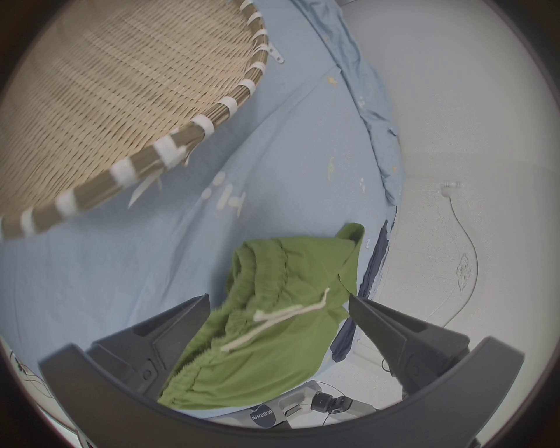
Between the surface at x=235, y=303 and the surface at x=404, y=220, the distance is 1.269 m.
Between the surface at x=400, y=268 and the surface at x=388, y=288, the distance is 0.156 m.
Between the surface at x=243, y=189 and the surface at x=358, y=145, the distance is 0.402 m.
As far as I can tell, the surface at x=404, y=220 is 0.934 m from the camera.
The scene depth at the surface at x=235, y=303 is 0.134 m.
